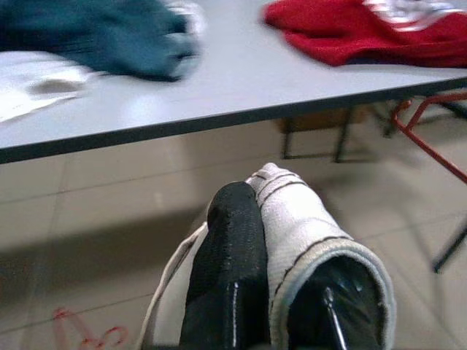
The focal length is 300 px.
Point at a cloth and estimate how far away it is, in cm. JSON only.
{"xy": [303, 236], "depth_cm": 6.2}
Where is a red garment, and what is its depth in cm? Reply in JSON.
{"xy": [338, 32], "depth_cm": 44.3}
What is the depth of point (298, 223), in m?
0.066
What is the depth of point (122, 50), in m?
0.361
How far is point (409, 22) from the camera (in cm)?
42.5
